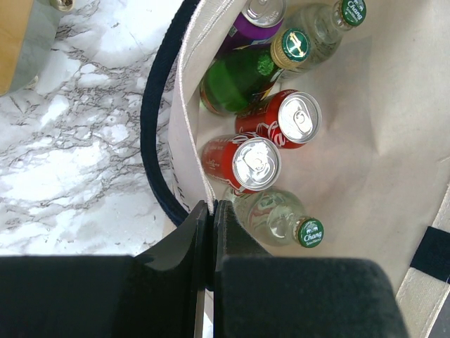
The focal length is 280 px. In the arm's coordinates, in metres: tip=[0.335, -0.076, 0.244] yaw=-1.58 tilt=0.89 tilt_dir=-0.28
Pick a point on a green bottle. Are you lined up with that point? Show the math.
Green bottle: at (241, 77)
Where the gripper would land if lowered straight down: (165, 182)
Gap right in the picture ≈ 0.057 m
Gap up in the picture ≈ 0.107 m
Picture right, in the arm's axes = (cos(yaw), sin(yaw)) = (cos(-1.58), sin(-1.58)) = (-0.009, -1.000)
Picture up, in the arm's axes = (-sin(yaw), cos(yaw)) = (1.000, -0.009)
Move = gap right × picture right + gap up × picture up = 0.057 × (-0.009, -1.000) + 0.107 × (1.000, -0.009) = (0.106, -0.058) m
Target = tip + move = (0.335, -0.076) + (0.106, -0.058) = (0.441, -0.134) m
Length of the move = √(0.106² + (-0.058)²) = 0.121 m
Lined up (within 0.02 m)? 0.121 ≥ 0.02, so no
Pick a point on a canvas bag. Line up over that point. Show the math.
Canvas bag: at (373, 174)
Where the gripper would land if lowered straight down: (165, 182)
Gap right in the picture ≈ 0.193 m
Gap up in the picture ≈ 0.014 m
Picture right, in the arm's axes = (cos(yaw), sin(yaw)) = (cos(-1.58), sin(-1.58)) = (-0.009, -1.000)
Picture up, in the arm's axes = (-sin(yaw), cos(yaw)) = (1.000, -0.009)
Move = gap right × picture right + gap up × picture up = 0.193 × (-0.009, -1.000) + 0.014 × (1.000, -0.009) = (0.012, -0.193) m
Target = tip + move = (0.335, -0.076) + (0.012, -0.193) = (0.347, -0.269) m
Length of the move = √(0.012² + (-0.193)²) = 0.193 m
Lined up before moving (within 0.02 m)? 0.193 ≥ 0.02, so no
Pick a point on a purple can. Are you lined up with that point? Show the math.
Purple can: at (258, 22)
Where the gripper would land if lowered straight down: (165, 182)
Gap right in the picture ≈ 0.077 m
Gap up in the picture ≈ 0.165 m
Picture right, in the arm's axes = (cos(yaw), sin(yaw)) = (cos(-1.58), sin(-1.58)) = (-0.009, -1.000)
Picture up, in the arm's axes = (-sin(yaw), cos(yaw)) = (1.000, -0.009)
Move = gap right × picture right + gap up × picture up = 0.077 × (-0.009, -1.000) + 0.165 × (1.000, -0.009) = (0.164, -0.078) m
Target = tip + move = (0.335, -0.076) + (0.164, -0.078) = (0.499, -0.154) m
Length of the move = √(0.164² + (-0.078)²) = 0.182 m
Lined up (within 0.02 m)? 0.182 ≥ 0.02, so no
